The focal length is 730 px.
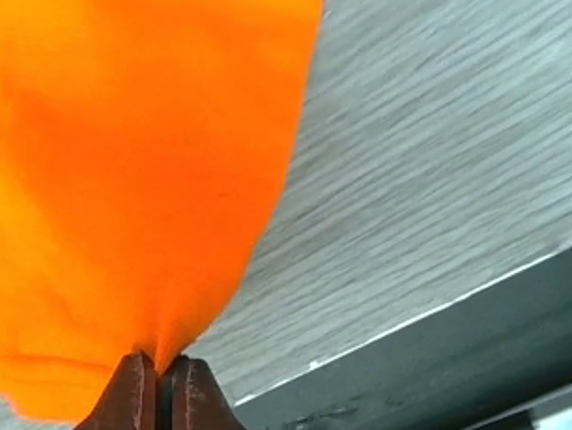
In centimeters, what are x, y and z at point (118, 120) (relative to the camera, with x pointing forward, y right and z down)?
(20.2, -4.6, -2.6)

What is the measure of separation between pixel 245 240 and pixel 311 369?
0.042 meters

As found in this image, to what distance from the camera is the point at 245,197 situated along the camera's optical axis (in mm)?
204

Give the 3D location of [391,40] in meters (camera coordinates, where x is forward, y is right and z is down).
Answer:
(0.190, 0.025, -0.042)

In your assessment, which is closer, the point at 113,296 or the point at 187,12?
the point at 187,12

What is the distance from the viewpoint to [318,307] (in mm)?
207

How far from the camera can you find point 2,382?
22.3 centimetres

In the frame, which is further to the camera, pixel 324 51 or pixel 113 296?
pixel 113 296

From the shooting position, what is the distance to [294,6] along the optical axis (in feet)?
0.618

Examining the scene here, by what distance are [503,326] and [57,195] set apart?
0.134 metres

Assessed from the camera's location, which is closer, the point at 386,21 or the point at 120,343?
the point at 386,21

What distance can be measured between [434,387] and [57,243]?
12.4cm

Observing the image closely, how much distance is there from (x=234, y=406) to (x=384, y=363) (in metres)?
0.046

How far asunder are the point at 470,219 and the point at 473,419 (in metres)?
0.071

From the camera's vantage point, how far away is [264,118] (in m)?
0.198

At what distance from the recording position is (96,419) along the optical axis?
10.4cm

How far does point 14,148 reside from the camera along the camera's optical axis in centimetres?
20.4

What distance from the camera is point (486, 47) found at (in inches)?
7.46

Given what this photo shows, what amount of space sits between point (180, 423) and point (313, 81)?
0.112 meters

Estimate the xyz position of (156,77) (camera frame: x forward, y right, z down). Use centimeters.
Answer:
(19.8, -3.5, -3.7)

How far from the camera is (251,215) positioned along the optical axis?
204 millimetres
